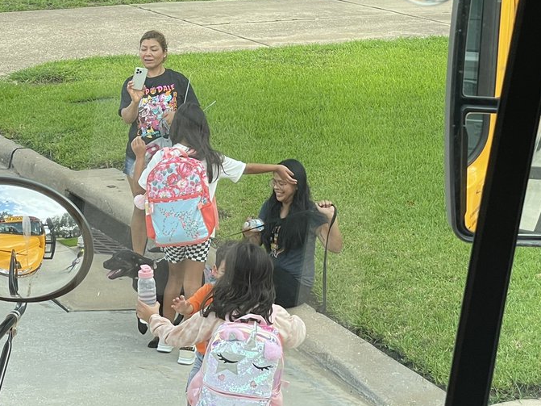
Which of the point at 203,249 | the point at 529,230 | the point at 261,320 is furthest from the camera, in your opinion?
the point at 203,249

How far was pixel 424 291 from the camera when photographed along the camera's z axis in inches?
238

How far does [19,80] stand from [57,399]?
23.0 feet

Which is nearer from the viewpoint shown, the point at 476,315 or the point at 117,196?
the point at 476,315

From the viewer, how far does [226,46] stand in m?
10.3

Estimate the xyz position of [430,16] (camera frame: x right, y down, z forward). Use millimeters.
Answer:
(1049, -1218, 7559)

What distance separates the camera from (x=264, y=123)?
7.50 meters

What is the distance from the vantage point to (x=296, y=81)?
8.75m

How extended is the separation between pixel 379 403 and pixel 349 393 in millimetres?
213

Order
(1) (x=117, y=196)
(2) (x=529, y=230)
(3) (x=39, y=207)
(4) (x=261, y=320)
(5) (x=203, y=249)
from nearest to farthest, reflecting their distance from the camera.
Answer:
(3) (x=39, y=207) < (2) (x=529, y=230) < (4) (x=261, y=320) < (5) (x=203, y=249) < (1) (x=117, y=196)

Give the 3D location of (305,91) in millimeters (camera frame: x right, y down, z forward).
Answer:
(259, -813, 8442)

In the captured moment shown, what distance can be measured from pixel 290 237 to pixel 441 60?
3.13m

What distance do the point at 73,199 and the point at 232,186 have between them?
6.59 ft

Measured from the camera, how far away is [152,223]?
5.70 meters

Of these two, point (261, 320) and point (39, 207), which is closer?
point (39, 207)

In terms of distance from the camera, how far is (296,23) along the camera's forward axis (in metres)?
8.31

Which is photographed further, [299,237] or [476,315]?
[299,237]

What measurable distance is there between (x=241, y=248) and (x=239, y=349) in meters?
0.40

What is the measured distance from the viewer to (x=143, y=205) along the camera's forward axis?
6.15 metres

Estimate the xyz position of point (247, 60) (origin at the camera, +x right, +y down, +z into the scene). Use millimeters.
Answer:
(-189, -1148, 9315)

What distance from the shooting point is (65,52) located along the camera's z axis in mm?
12510

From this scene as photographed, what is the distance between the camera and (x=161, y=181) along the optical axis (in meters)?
5.58

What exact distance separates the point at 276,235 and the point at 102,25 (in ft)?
24.9
